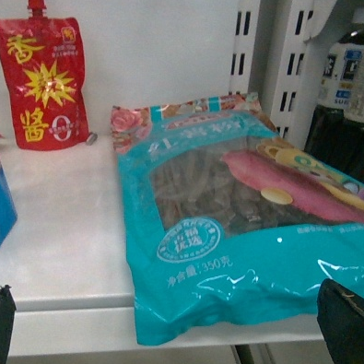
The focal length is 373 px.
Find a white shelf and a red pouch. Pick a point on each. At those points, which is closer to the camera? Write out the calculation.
White shelf: at (57, 329), depth ≈ 23.7 cm
Red pouch: at (40, 82), depth ≈ 43.7 cm
Depths: 23.7 < 43.7
Closer: white shelf
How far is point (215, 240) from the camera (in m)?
0.231
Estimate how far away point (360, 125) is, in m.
0.409
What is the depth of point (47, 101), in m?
0.446
